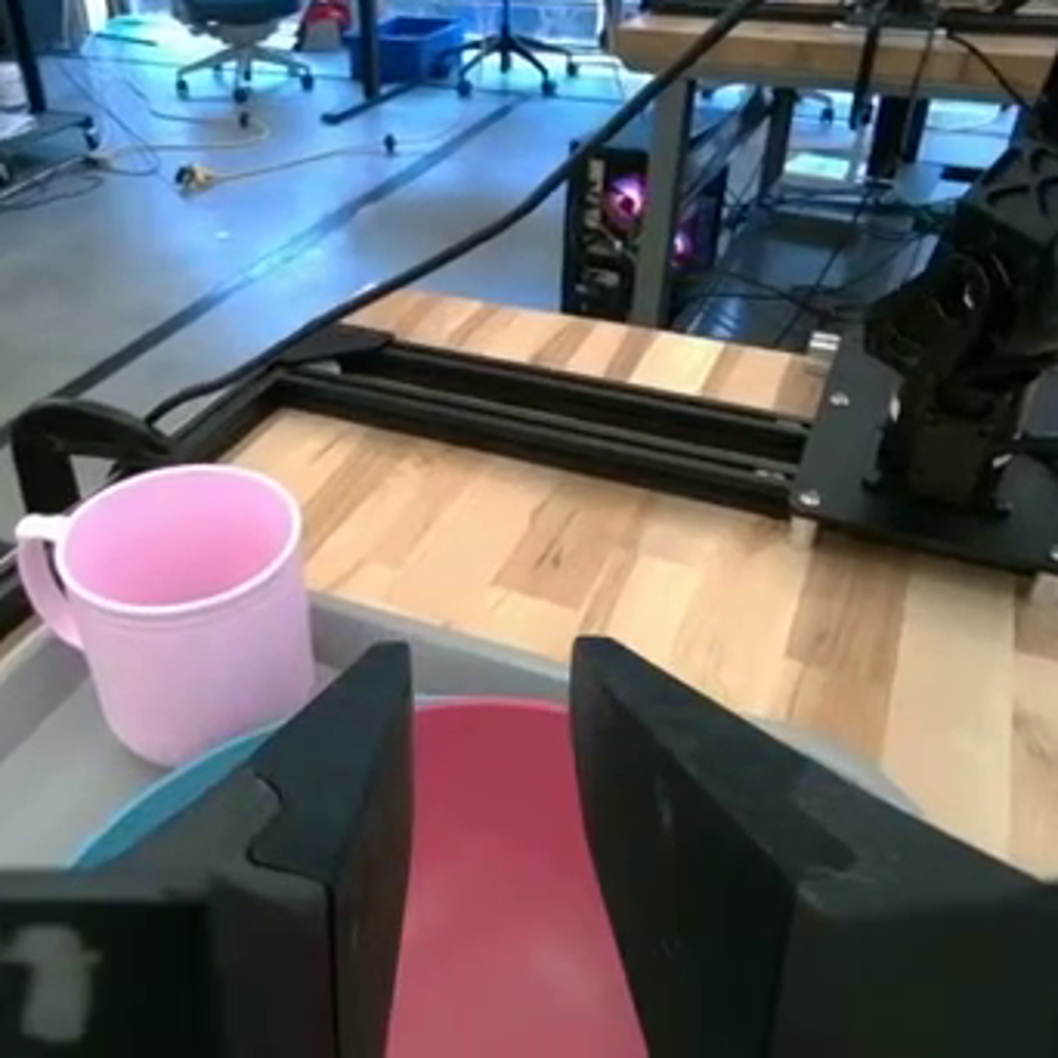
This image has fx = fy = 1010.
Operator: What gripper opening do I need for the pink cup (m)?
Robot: 0.084 m
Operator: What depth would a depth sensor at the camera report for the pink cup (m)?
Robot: 0.324 m
